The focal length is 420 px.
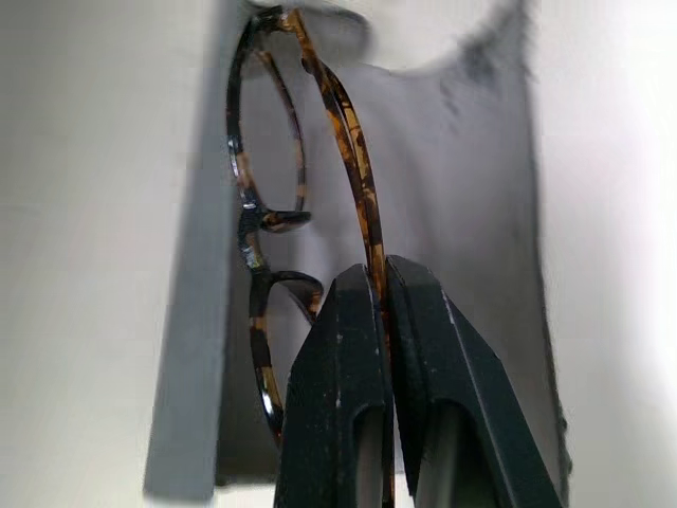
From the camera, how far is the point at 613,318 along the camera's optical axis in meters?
0.145

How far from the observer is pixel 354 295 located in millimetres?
77

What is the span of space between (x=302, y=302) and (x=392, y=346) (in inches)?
2.23

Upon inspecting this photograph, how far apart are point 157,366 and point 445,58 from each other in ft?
0.532

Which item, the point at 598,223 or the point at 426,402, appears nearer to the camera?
the point at 426,402

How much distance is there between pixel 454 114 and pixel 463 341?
0.123m

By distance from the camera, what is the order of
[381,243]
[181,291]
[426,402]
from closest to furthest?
[426,402]
[381,243]
[181,291]

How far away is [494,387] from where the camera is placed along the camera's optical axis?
0.062 metres

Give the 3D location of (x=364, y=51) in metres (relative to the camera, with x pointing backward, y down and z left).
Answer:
(-0.169, -0.082, -0.012)

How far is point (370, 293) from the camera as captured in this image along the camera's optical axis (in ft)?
0.256

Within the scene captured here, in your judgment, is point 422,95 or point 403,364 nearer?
point 403,364

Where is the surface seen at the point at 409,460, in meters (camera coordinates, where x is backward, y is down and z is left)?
(-0.065, 0.033, -0.012)

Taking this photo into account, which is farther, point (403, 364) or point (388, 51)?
point (388, 51)

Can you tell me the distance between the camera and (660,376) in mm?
143

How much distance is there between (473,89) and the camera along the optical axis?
0.171 meters

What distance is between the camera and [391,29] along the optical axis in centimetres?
17.5

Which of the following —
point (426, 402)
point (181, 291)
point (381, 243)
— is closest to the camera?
point (426, 402)

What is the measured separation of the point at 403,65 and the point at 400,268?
121 mm

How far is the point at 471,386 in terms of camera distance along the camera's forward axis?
0.061m

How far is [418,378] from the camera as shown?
0.062m

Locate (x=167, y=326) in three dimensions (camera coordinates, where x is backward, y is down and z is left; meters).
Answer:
(-0.126, 0.022, 0.051)

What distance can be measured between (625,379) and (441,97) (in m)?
0.123

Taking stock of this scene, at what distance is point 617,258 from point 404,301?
121mm
